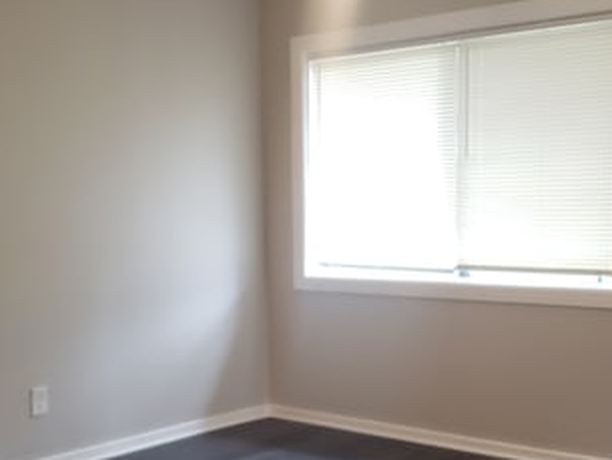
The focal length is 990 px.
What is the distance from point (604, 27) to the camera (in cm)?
438

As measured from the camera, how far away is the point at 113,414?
478cm

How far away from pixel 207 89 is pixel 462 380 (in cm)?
201

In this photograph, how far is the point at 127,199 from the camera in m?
4.85

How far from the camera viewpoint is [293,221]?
5.49 meters

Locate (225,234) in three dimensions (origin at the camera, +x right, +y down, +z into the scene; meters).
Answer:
(-0.44, 0.02, 5.39)

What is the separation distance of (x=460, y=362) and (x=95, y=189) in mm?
1949

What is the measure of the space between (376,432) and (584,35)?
2.20 metres

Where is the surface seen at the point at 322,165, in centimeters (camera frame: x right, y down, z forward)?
(9, -35, 545)

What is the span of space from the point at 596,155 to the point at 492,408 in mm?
1276

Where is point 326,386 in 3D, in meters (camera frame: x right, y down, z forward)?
(0.11, 0.86, 5.39)

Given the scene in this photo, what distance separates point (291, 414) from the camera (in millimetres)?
5533

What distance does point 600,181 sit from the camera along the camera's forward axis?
173 inches

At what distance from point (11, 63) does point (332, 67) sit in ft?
5.80

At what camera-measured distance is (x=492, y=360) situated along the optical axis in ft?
15.4

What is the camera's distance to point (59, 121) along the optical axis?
454 cm

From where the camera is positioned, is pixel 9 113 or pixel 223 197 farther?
pixel 223 197

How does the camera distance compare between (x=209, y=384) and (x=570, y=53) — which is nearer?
(x=570, y=53)

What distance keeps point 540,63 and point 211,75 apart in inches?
67.8

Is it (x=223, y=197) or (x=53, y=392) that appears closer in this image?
(x=53, y=392)

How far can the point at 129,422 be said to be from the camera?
486cm
